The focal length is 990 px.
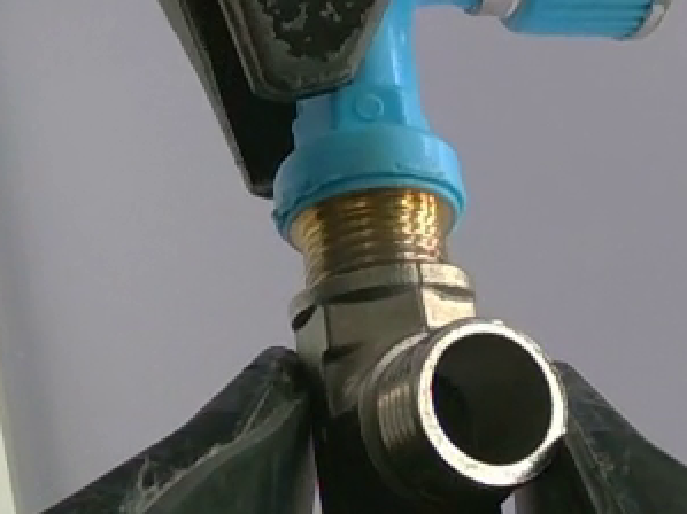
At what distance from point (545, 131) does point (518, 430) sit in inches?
26.68

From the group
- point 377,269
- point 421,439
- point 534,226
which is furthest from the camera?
point 534,226

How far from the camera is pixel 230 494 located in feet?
0.292

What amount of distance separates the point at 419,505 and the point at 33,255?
0.833 metres

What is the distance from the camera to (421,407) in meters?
0.099

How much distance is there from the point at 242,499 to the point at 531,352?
0.038m

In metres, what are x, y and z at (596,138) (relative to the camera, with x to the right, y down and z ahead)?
(0.193, -0.090, 0.740)

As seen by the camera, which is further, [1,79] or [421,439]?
[1,79]

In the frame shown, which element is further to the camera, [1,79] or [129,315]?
[1,79]

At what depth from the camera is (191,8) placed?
158 millimetres

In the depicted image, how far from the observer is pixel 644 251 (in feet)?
2.345

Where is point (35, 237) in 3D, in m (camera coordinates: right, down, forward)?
(-0.267, -0.018, 0.894)

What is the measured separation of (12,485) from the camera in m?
0.824

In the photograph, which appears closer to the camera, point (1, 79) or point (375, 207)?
point (375, 207)

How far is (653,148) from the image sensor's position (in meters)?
0.723

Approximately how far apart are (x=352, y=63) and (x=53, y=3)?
2.822ft

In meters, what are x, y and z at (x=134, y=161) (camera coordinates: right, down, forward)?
(-0.179, -0.084, 0.879)

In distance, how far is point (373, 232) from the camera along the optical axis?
0.410 ft

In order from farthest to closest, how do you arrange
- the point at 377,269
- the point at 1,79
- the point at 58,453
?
the point at 1,79 > the point at 58,453 > the point at 377,269

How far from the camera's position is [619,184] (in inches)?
28.68

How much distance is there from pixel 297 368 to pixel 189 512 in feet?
0.135

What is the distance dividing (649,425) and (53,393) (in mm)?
493

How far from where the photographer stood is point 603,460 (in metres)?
0.092
